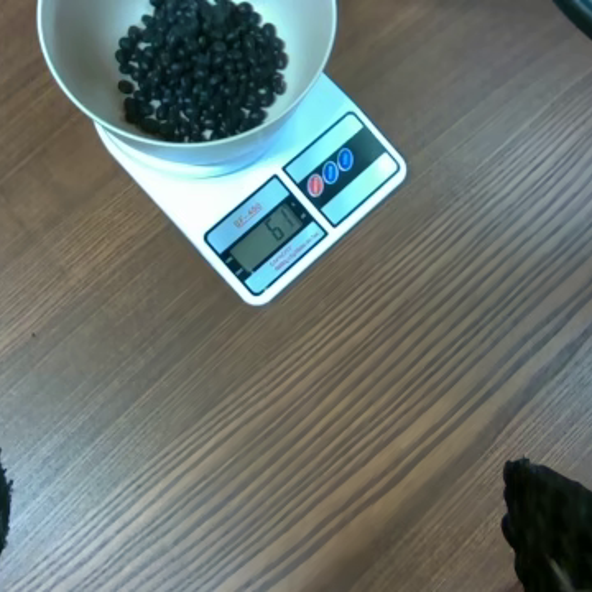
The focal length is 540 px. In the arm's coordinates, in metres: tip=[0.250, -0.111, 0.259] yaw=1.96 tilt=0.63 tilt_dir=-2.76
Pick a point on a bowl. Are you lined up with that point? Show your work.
Bowl: pixel (81, 25)
Spot straight below the gripper: (263, 414)
Error right in the image ≈ -0.115 m
Error up in the image ≈ 0.237 m
Image right, in the arm's axes = (cos(yaw), sin(yaw)) = (cos(1.96), sin(1.96)) = (-0.379, 0.925)
Image up, in the arm's axes = (-sin(yaw), cos(yaw)) = (-0.925, -0.379)
Move = error right · image right + error up · image up = -0.115 · (-0.379, 0.925) + 0.237 · (-0.925, -0.379) = (-0.176, -0.196) m
New position = tip + move = (0.250, -0.111) + (-0.176, -0.196) = (0.074, -0.307) m
Length of the move = √((-0.176)² + (-0.196)²) = 0.263 m
Lined up (within 0.02 m)? 0.263 ≥ 0.02, so no
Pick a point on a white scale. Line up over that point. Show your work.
White scale: pixel (272, 212)
Spot straight below the gripper: (263, 414)
Error right in the image ≈ 0.005 m
Error up in the image ≈ 0.135 m
Image right, in the arm's axes = (cos(yaw), sin(yaw)) = (cos(1.96), sin(1.96)) = (-0.379, 0.925)
Image up, in the arm's axes = (-sin(yaw), cos(yaw)) = (-0.925, -0.379)
Move = error right · image right + error up · image up = 0.005 · (-0.379, 0.925) + 0.135 · (-0.925, -0.379) = (-0.127, -0.047) m
New position = tip + move = (0.250, -0.111) + (-0.127, -0.047) = (0.123, -0.158) m
Length of the move = √((-0.127)² + (-0.047)²) = 0.135 m
Lined up before moving (within 0.02 m)? 0.135 ≥ 0.02, so no
